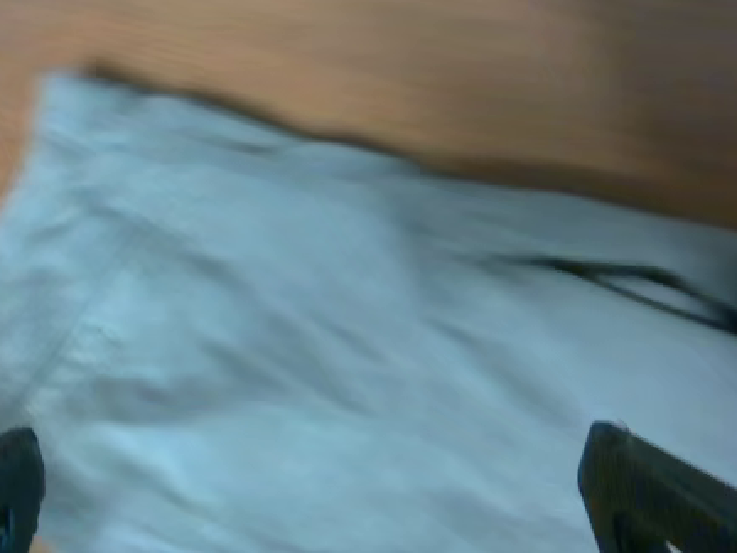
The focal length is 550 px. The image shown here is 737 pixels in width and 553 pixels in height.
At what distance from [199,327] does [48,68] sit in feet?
0.667

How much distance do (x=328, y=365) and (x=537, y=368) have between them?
0.357 ft

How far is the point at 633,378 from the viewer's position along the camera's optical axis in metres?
0.288

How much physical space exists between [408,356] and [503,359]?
0.049 metres

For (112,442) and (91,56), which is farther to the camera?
(91,56)

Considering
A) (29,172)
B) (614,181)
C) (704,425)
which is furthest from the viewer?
(29,172)

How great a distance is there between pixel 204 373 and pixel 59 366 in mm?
88

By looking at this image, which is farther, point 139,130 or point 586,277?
point 139,130

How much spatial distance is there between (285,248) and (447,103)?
0.122 m

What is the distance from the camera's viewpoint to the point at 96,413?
296 mm

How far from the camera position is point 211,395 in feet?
0.990

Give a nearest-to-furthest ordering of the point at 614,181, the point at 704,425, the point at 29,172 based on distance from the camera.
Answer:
1. the point at 704,425
2. the point at 614,181
3. the point at 29,172

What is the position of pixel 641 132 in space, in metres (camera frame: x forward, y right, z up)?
(0.303, 0.143, 0.076)

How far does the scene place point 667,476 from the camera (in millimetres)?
79

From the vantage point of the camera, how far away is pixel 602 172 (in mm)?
302

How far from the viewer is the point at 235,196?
1.030ft

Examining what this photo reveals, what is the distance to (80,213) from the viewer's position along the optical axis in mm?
320

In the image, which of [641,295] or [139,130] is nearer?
[641,295]

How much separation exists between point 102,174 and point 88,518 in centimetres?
20.2

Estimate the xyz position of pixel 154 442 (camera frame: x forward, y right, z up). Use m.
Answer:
(0.299, -0.122, -0.094)

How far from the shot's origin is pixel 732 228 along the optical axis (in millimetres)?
295

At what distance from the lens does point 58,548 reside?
0.921 feet

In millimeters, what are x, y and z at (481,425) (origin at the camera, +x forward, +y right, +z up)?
(292, 57, -77)
